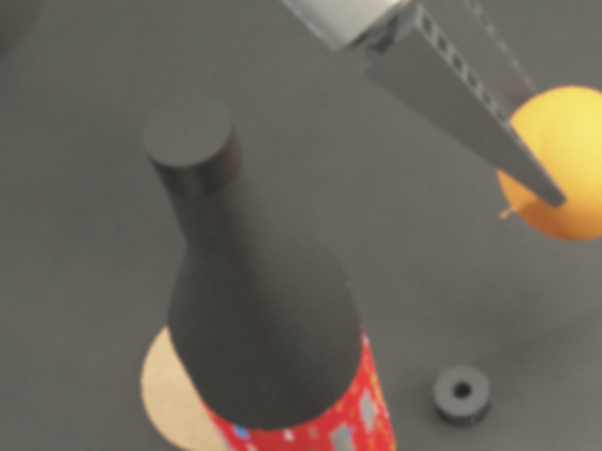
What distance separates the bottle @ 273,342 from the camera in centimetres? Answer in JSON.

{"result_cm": 48.7}

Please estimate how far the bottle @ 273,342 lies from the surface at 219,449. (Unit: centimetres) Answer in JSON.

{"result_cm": 22.0}

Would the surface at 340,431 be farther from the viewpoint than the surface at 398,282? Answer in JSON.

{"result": false}

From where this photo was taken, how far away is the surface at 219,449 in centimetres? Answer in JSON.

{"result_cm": 69.0}

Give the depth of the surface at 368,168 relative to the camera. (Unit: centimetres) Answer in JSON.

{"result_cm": 78.4}

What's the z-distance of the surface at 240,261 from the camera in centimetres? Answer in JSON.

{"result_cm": 46.5}

